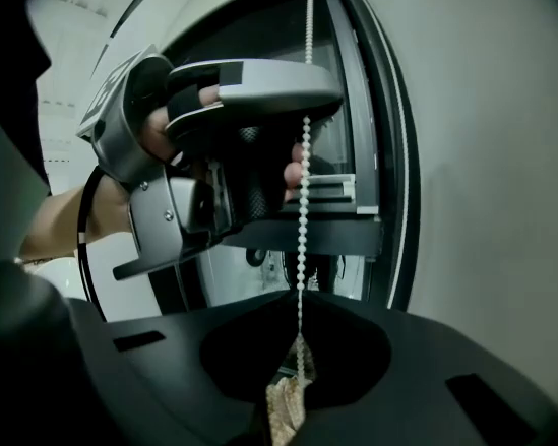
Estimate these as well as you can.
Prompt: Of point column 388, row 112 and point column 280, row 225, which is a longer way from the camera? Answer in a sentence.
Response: Checking point column 388, row 112 against point column 280, row 225, the farther from the camera turns out to be point column 280, row 225.

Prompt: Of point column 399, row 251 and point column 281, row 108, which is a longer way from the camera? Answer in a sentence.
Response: Checking point column 399, row 251 against point column 281, row 108, the farther from the camera turns out to be point column 399, row 251.

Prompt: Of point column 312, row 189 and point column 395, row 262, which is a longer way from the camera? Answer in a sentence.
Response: Checking point column 312, row 189 against point column 395, row 262, the farther from the camera turns out to be point column 312, row 189.

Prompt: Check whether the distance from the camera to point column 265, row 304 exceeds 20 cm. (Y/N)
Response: N

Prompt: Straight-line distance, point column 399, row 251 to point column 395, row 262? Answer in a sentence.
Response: A string stretched from point column 399, row 251 to point column 395, row 262 would measure 1.8 cm.

